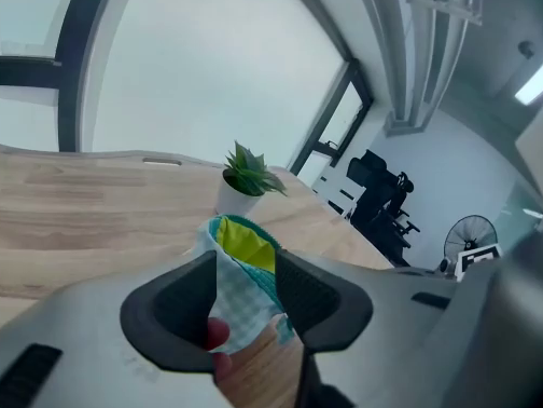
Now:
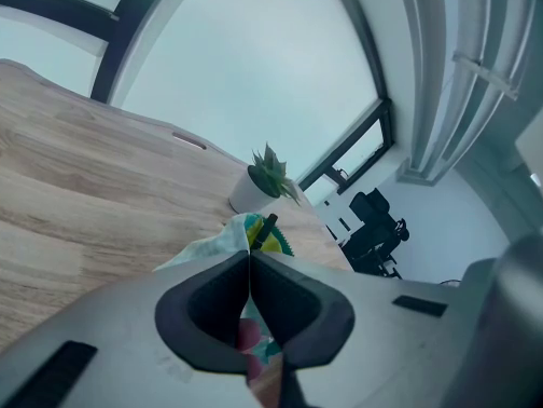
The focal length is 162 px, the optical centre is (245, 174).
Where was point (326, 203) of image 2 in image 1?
[323, 179]
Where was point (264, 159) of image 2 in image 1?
[237, 159]
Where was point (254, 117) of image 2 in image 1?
[226, 116]
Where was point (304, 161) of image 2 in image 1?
[289, 145]
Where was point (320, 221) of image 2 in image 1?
[320, 199]
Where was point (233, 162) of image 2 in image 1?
[213, 169]
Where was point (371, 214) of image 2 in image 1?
[370, 176]
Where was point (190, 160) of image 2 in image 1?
[166, 182]
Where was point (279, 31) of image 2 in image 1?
[224, 25]
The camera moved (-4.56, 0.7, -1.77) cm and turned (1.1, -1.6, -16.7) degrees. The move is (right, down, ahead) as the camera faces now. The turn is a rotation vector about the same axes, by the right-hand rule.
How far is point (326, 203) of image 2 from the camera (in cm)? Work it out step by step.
Match in image 1: (323, 179)
Lens distortion: too large to triangulate
Estimated depth ≈ 121.3 cm
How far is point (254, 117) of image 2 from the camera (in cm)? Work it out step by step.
Match in image 1: (226, 116)
Lens distortion: small
Without the rotation = (226, 116) rotated by (-1.1, 1.6, 16.7) degrees = (247, 117)
Disparity in x = 247 - 254 = -7 px, too small to triangulate
Estimated depth ≈ 96.4 cm
